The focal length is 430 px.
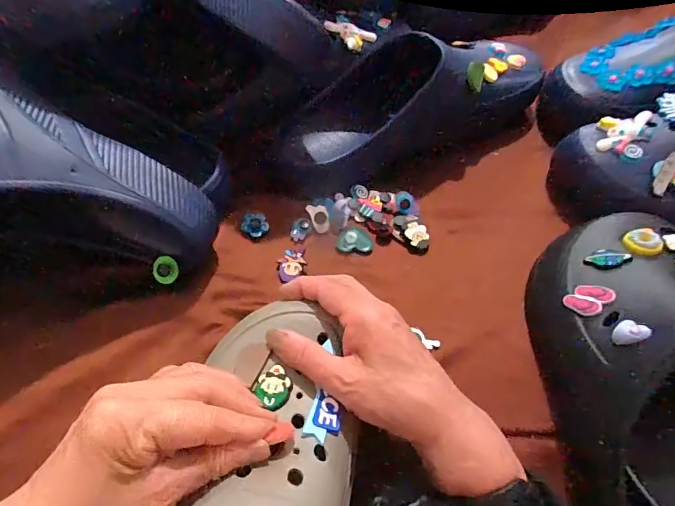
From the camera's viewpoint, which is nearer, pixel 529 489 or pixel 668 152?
pixel 529 489

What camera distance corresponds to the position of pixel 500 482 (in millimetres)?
238

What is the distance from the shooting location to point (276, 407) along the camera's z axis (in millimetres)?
259

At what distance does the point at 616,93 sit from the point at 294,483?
1.509ft

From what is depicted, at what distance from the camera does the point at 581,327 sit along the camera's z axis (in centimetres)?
31.7

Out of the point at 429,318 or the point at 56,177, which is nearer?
the point at 56,177

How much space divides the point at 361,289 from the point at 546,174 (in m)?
0.267

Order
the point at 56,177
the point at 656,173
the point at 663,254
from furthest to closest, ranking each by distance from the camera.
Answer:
1. the point at 656,173
2. the point at 663,254
3. the point at 56,177

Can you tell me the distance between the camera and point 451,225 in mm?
420

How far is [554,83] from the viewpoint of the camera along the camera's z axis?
47.8cm

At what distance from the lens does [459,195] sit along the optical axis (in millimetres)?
442

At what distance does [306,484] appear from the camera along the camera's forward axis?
224 millimetres

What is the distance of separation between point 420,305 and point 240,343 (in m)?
0.158

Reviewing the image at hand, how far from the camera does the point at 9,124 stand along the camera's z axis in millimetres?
269

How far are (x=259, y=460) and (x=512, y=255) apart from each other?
287 millimetres

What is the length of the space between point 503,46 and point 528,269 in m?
0.249

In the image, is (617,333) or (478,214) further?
(478,214)

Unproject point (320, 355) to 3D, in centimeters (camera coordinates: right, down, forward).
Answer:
(-1.1, 6.2, 26.3)

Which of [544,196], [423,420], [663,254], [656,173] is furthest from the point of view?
[544,196]

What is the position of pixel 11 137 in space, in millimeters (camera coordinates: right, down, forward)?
(-214, -76, 267)

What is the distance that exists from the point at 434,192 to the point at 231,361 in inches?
10.46

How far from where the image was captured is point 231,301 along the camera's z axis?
35.5 centimetres

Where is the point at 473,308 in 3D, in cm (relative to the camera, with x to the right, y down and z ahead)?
(11.3, 4.6, 36.9)
